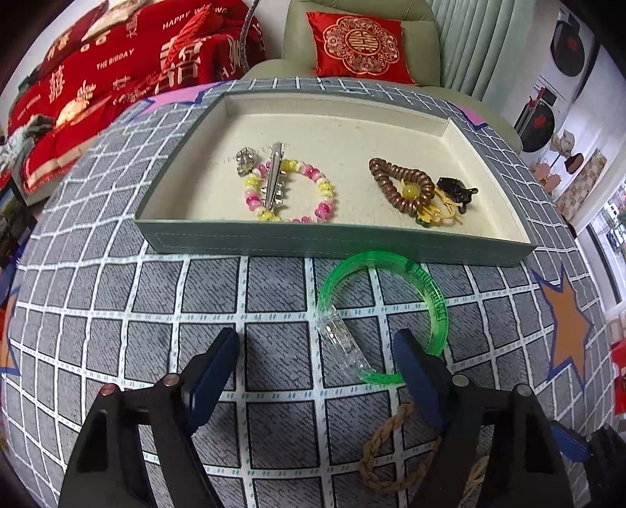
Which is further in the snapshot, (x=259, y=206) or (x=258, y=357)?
(x=259, y=206)

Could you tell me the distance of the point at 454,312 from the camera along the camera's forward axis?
136mm

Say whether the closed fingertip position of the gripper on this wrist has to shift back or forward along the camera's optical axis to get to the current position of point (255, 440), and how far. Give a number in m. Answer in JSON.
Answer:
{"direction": "back", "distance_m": 0.037}

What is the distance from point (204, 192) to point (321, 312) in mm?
128

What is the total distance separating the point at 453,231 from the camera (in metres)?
0.169

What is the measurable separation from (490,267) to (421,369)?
5.23 inches

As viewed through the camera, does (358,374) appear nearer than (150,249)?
Yes

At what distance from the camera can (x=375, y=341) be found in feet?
0.410

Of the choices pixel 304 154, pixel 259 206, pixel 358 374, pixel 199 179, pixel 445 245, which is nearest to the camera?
pixel 358 374

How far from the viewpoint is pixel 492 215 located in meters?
0.185

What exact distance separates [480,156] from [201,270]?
0.283 meters

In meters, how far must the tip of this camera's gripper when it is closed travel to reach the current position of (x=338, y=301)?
0.021

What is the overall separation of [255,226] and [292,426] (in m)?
0.102

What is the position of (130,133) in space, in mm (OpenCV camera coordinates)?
(-268, -193, 230)

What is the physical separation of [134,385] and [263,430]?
0.079 metres

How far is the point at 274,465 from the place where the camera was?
0.088 m

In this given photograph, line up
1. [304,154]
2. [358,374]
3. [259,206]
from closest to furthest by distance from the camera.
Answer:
1. [358,374]
2. [259,206]
3. [304,154]

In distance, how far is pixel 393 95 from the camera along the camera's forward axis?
33.0 centimetres

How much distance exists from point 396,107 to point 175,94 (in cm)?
38.8

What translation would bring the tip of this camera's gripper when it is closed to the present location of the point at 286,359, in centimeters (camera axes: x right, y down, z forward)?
(-1.5, 1.2, -1.4)

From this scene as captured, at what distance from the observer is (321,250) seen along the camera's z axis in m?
0.138

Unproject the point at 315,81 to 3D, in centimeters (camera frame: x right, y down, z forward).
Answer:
(0.0, -32.6, 33.3)

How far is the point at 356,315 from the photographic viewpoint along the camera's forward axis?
132 millimetres

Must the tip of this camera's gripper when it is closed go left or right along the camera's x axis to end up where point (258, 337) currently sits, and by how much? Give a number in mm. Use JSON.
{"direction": "left", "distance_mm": 30}

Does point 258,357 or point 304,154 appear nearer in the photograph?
point 258,357

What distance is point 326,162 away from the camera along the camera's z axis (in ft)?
0.638

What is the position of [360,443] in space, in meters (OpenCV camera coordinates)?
(0.023, 0.089, 0.096)
